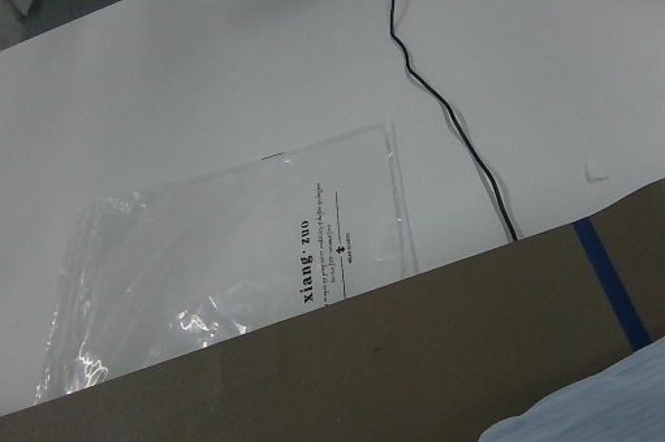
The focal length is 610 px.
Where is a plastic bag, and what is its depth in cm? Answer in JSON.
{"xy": [180, 267], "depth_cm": 55.7}
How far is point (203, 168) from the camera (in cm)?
62.7
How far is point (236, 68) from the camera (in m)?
0.71
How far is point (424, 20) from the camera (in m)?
0.66
